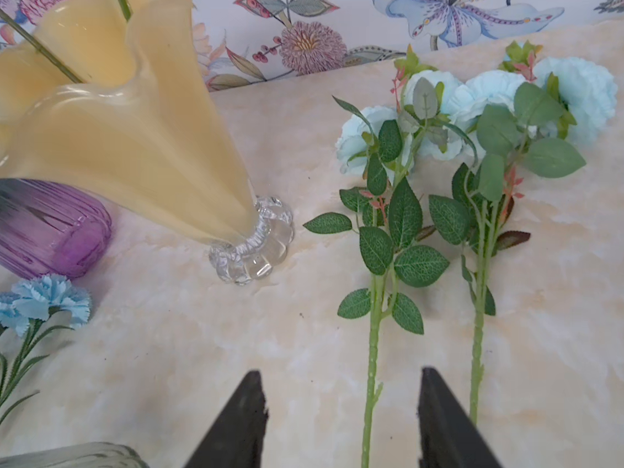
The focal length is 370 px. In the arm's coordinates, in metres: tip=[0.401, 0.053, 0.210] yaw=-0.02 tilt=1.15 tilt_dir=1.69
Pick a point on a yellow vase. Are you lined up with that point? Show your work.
Yellow vase: pixel (126, 135)
Where the gripper would land if it went straight down: (430, 459)
Offset right in the image ≈ -0.119 m
Offset up in the image ≈ 0.121 m
Image right, in the arm's axes = (cos(yaw), sin(yaw)) = (cos(-0.02), sin(-0.02)) = (1.000, -0.020)
Image up, in the arm's axes = (-sin(yaw), cos(yaw)) = (0.020, 1.000)
Move = offset right × image right + offset up × image up = -0.119 × (1.000, -0.020) + 0.121 × (0.020, 1.000) = (-0.117, 0.123) m
New position = tip + move = (0.401, 0.053) + (-0.117, 0.123) = (0.284, 0.176) m
Length of the move = √((-0.117)² + 0.123²) = 0.170 m
Lined up (within 0.02 m)? 0.170 ≥ 0.02, so no
